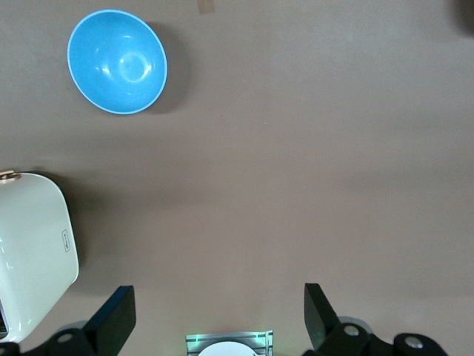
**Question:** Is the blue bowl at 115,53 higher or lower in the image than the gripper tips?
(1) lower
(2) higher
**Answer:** (2)

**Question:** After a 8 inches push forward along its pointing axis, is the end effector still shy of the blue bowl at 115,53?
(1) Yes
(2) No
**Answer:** (1)

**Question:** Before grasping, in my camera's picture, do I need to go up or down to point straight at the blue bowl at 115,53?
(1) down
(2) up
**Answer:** (2)

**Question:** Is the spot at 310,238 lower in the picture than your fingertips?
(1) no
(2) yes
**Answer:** (1)

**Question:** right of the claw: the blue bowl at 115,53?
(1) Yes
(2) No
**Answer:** (2)

